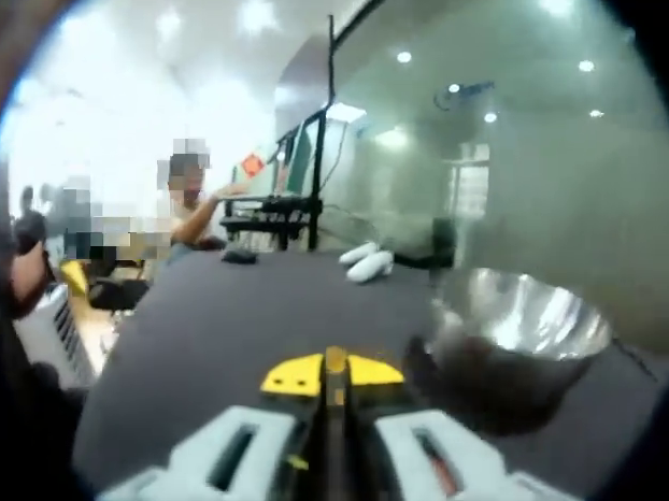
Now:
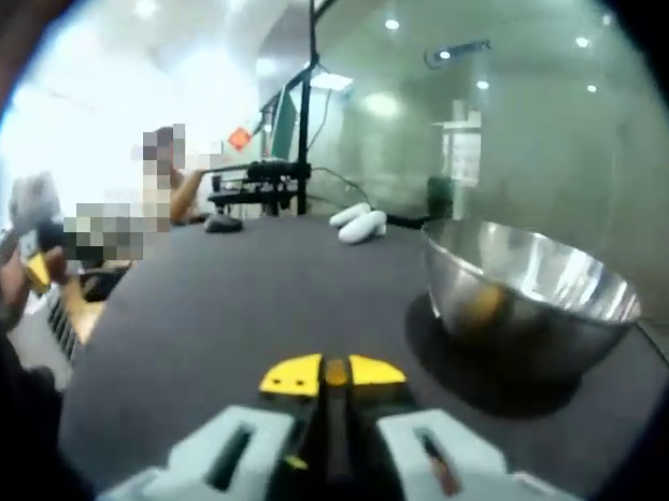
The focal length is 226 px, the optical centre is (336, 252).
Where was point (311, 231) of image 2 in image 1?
[322, 269]
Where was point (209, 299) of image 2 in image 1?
[231, 328]
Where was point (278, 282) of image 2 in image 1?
[293, 316]
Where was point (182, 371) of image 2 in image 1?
[211, 389]
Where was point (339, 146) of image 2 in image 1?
[351, 180]
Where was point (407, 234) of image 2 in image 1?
[410, 274]
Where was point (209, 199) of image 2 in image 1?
[221, 223]
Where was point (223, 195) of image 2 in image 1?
[234, 221]
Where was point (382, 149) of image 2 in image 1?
[391, 187]
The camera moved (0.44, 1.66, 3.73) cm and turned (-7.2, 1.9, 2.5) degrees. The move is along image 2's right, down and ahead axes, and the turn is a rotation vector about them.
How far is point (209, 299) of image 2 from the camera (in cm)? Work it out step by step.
In image 1: (231, 328)
Lens distortion: too large to triangulate
Depth by eye ≈ 21.7 cm
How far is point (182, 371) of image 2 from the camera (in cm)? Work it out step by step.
In image 1: (211, 389)
Lens distortion: too large to triangulate
Depth by eye ≈ 12.0 cm
